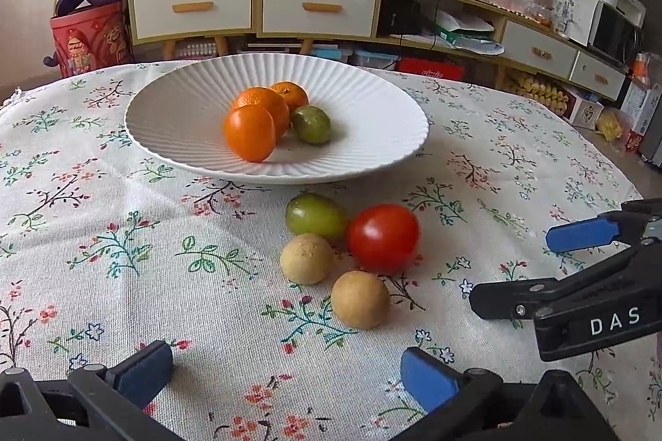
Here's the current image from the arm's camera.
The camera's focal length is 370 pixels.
To drag a cursor across this photo from the orange tomato at column 250, row 133 to the red tomato at column 383, row 237, which way would you move the mouse, left or right?

Right

In an unaltered print of this photo, which half, left or right, should you tell a friend to check for the part of the white ribbed plate at column 180, row 123?

Left

Would a person facing the camera see the red tomato at column 383, row 237 to the left of the orange tomato at column 250, row 133?

Yes

